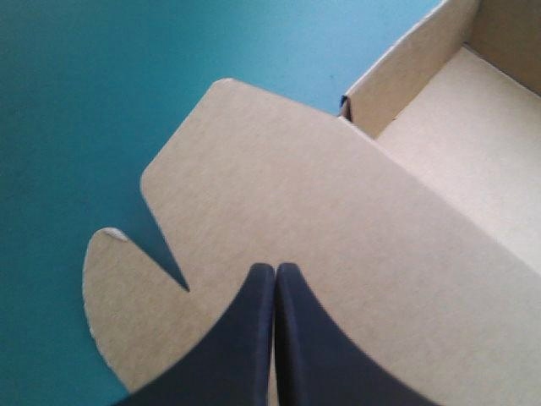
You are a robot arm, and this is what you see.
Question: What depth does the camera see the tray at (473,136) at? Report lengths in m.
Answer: 0.40m

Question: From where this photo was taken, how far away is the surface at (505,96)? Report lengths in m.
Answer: 0.41m

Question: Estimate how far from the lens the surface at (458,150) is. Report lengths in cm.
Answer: 40cm

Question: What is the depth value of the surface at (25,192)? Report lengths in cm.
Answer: 40cm

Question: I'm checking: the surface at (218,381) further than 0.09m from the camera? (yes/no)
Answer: no

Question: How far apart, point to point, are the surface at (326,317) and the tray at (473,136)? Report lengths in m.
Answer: 0.37m

